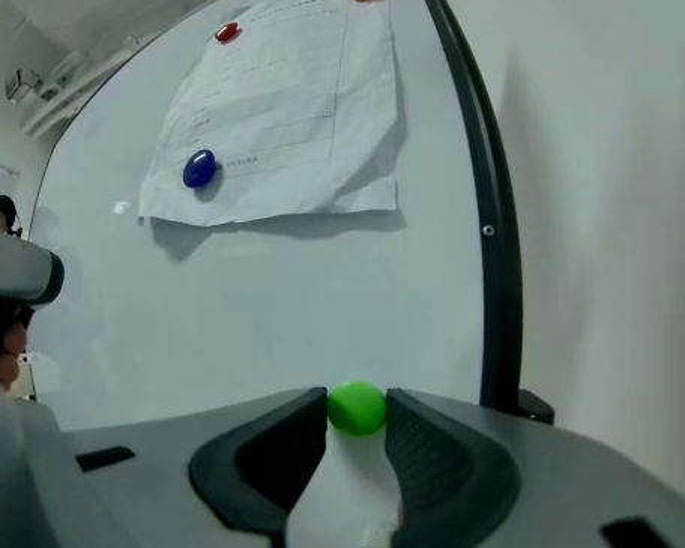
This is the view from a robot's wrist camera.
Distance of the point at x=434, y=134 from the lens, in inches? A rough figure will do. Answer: That's 4in.
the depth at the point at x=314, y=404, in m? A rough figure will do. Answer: Depth: 0.10m.
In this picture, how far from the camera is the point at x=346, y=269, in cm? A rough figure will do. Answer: Approximately 11cm.
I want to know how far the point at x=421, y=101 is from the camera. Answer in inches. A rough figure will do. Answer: The depth is 4in.
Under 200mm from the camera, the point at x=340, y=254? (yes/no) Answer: Yes.
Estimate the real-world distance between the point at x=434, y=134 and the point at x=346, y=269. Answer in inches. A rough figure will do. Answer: That's roughly 4in.
